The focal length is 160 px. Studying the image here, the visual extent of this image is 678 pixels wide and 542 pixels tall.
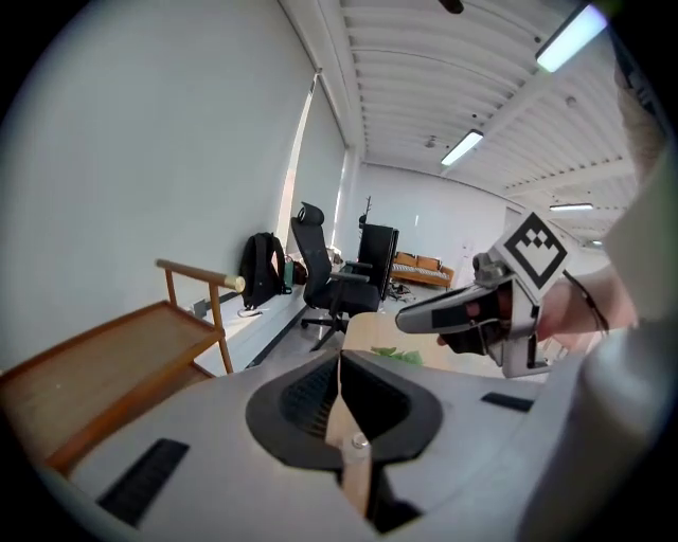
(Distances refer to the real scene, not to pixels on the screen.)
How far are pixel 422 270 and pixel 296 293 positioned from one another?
10.360 ft

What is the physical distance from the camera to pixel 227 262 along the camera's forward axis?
87.1 cm

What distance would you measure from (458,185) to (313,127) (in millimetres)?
3855

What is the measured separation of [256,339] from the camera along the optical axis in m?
0.919

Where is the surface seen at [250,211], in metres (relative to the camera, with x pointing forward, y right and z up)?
(0.972, -0.601, 0.414)

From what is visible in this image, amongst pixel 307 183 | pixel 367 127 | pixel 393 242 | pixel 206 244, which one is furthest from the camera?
pixel 367 127

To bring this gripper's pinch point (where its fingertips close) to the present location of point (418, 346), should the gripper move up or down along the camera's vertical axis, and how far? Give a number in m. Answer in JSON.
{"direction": "down", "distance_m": 0.326}

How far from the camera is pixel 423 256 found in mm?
3782

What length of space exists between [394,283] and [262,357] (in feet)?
9.196

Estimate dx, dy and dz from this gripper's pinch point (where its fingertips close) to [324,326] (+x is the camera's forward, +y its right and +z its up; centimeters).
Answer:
(148.3, -15.5, -51.1)

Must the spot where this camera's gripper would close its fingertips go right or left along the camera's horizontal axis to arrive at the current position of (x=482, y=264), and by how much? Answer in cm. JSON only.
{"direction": "right", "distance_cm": 16.5}

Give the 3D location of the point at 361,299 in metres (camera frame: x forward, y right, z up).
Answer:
(1.162, 0.167, -0.201)

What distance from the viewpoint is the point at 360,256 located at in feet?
6.615

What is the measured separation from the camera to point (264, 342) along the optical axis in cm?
101.5

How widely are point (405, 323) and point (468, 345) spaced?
9.8 cm

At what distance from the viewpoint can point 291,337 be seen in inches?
53.10

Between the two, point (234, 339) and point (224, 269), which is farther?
point (224, 269)

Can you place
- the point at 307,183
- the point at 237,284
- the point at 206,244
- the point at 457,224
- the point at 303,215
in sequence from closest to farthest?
the point at 237,284 < the point at 206,244 < the point at 303,215 < the point at 307,183 < the point at 457,224

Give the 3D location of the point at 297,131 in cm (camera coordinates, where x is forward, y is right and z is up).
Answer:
(116.3, -38.2, 128.4)

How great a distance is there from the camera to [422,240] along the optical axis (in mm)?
3727

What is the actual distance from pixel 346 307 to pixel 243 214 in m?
0.933

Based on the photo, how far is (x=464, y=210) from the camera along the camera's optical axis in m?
3.318

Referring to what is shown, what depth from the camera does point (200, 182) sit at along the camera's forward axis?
0.560 metres

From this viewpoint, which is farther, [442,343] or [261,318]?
[261,318]

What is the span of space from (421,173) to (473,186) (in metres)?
1.458

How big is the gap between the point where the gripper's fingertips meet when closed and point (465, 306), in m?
0.112

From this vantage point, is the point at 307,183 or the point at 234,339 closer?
the point at 234,339
